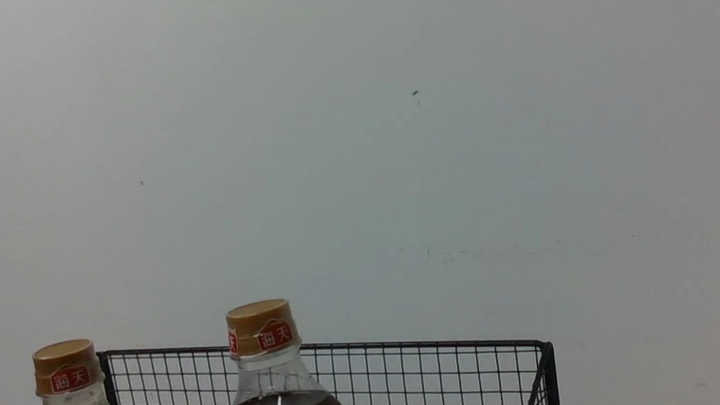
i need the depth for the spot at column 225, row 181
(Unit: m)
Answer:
Approx. 0.714 m
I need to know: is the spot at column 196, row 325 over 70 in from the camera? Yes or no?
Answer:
No
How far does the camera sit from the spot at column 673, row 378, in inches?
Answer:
Approx. 23.5 in
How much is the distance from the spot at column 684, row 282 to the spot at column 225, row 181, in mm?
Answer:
Approx. 367 mm
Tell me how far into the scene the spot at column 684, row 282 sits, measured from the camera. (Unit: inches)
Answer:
Approx. 22.8 in
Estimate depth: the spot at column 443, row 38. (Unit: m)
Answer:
Approx. 0.613 m
